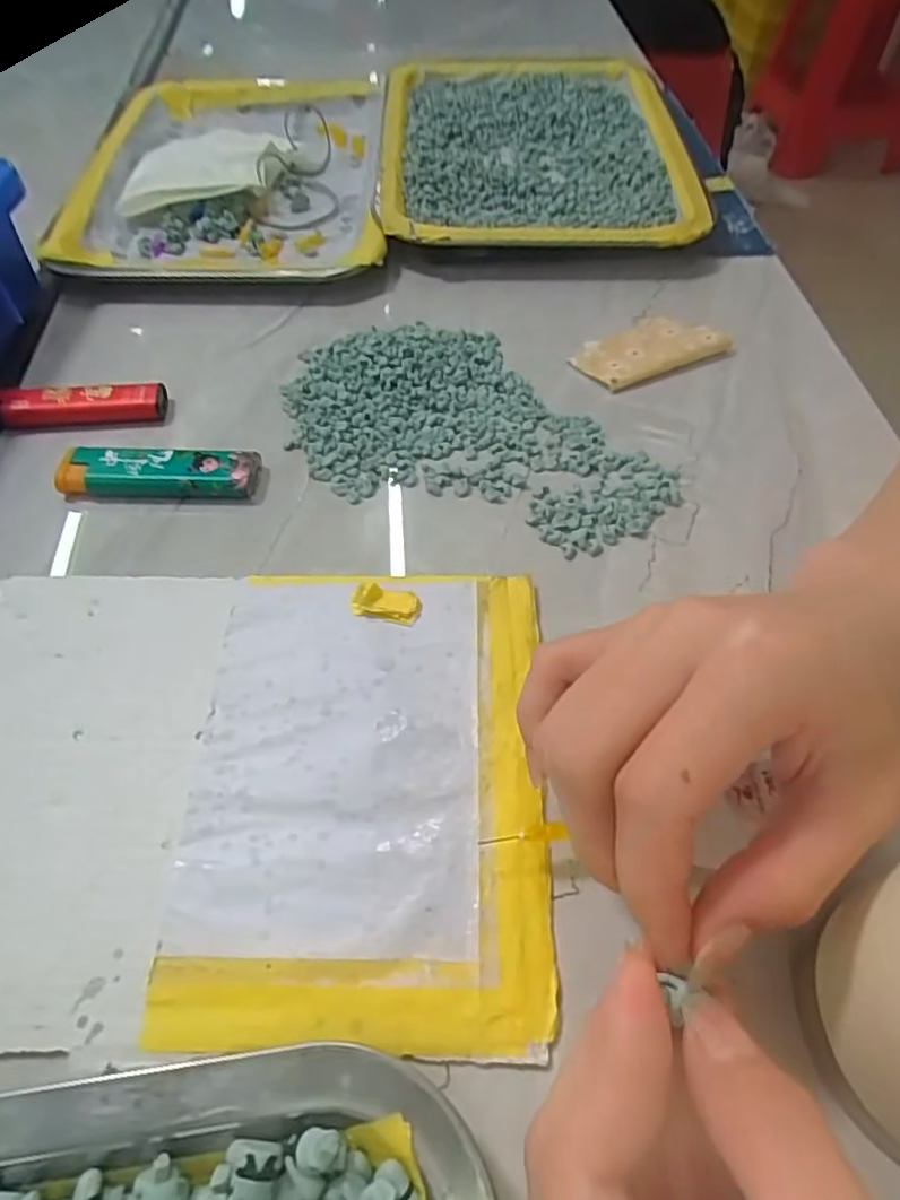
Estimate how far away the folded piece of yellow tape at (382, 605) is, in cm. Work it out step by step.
Opposite edges: (352, 596), (421, 610)
Real size: about 2.5 cm
Apparent size = sqrt((421 - 352)^2 + (610 - 596)^2) = 70 px
Focal length: about 720 px
Depth = focal length * real size / apparent size = 720 * 2.5 / 70 = 25.7 cm
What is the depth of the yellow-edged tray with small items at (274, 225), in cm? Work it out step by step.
Opposite edges: (39, 247), (387, 245)
Real size: about 22.8 cm
Apparent size = sqrt((387 - 39)^2 + (247 - 245)^2) = 348 px
Depth = focal length * real size / apparent size = 720 * 22.8 / 348 = 47.2 cm
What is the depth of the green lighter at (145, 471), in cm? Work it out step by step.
Opposite edges: (55, 472), (260, 477)
Real size: about 8.7 cm
Apparent size = sqrt((260 - 55)^2 + (477 - 472)^2) = 205 px
Depth = focal length * real size / apparent size = 720 * 8.7 / 205 = 30.6 cm
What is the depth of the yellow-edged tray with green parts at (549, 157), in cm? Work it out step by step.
Opposite edges: (376, 187), (704, 187)
Real size: about 21.4 cm
Apparent size = 704 - 376 = 328 px
Depth = focal length * real size / apparent size = 720 * 21.4 / 328 = 47.0 cm
